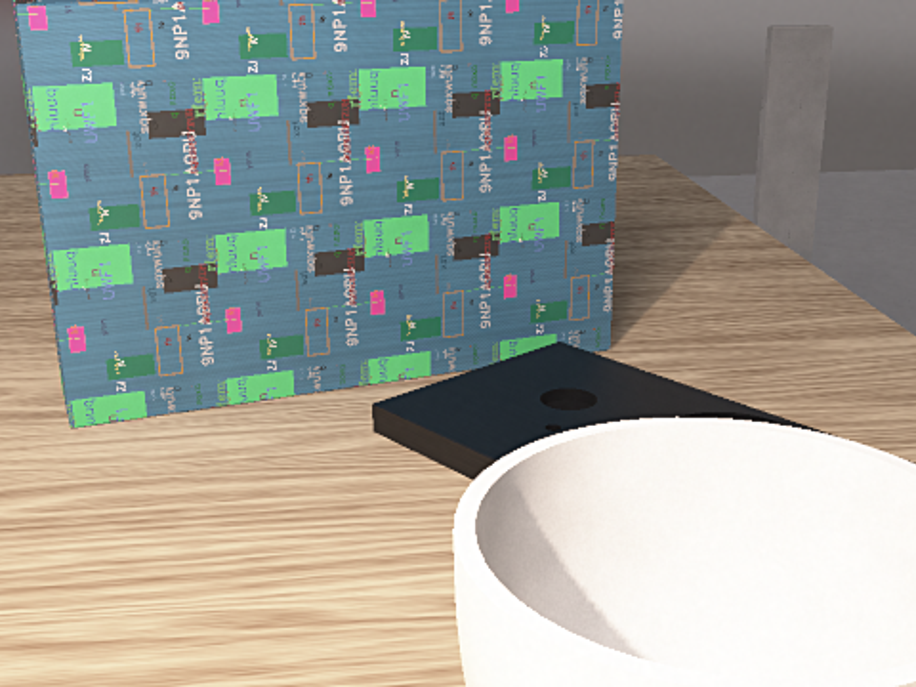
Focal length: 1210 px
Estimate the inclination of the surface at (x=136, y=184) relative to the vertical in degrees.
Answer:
Approximately 0°
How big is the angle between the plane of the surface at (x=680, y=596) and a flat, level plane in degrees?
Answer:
Approximately 76°
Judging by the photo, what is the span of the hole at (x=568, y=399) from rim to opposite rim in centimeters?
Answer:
Approximately 2.3cm
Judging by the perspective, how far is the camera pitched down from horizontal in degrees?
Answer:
Approximately 20°
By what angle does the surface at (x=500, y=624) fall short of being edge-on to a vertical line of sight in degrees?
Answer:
Approximately 0°
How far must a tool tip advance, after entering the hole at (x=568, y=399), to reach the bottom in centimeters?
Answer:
Approximately 0.5cm
